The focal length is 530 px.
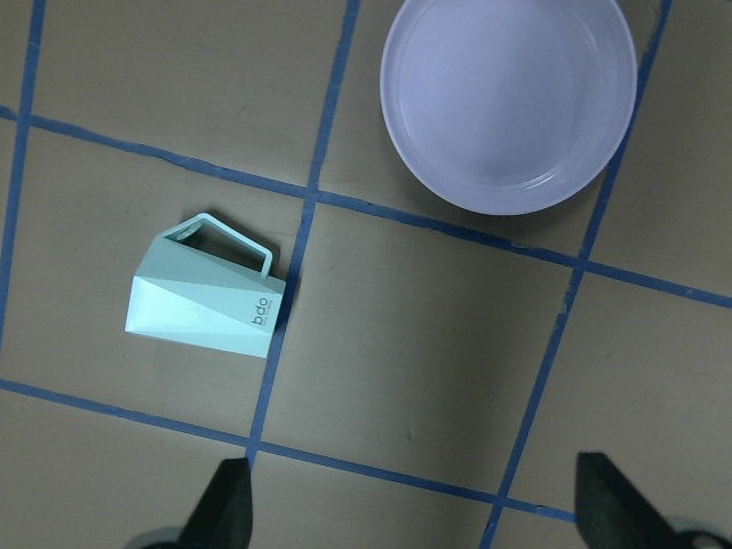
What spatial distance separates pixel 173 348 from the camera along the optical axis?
1.557ft

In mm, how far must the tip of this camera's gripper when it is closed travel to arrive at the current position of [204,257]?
299

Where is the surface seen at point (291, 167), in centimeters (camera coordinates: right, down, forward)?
(-6.5, -9.1, 44.4)

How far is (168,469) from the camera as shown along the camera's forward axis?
49.8 centimetres

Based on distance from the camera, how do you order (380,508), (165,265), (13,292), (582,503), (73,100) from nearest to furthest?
(582,503)
(165,265)
(73,100)
(13,292)
(380,508)

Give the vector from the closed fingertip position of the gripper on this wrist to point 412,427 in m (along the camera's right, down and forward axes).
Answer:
(0.028, 0.083, 0.334)

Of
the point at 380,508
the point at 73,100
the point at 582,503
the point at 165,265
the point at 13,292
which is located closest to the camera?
the point at 582,503

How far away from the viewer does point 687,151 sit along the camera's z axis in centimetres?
44.7

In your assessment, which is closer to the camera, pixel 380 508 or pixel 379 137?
pixel 379 137

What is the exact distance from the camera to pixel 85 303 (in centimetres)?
46.4

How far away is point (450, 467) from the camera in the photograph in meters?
0.504

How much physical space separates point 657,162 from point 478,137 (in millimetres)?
156

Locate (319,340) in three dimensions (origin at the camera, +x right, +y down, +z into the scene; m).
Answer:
(-0.044, 0.057, 0.476)

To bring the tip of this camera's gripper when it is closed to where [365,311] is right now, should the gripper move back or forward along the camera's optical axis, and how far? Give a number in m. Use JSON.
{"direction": "forward", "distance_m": 0.311}

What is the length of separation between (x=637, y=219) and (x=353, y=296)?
255 millimetres

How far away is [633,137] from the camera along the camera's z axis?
0.444 meters

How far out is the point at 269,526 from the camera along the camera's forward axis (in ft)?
1.680

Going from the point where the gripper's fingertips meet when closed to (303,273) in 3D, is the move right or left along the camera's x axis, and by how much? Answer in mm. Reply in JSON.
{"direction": "left", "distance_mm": 69}

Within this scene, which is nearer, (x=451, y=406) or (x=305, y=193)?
(x=305, y=193)

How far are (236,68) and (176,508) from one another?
405mm

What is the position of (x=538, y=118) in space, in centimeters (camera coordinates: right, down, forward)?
(13.8, -13.0, 43.4)

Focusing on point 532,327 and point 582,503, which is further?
point 532,327

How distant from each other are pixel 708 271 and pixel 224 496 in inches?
19.07

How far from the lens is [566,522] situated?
0.518 m

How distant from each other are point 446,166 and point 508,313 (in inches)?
5.64

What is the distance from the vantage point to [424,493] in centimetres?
50.8

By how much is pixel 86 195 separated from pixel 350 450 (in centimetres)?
32.4
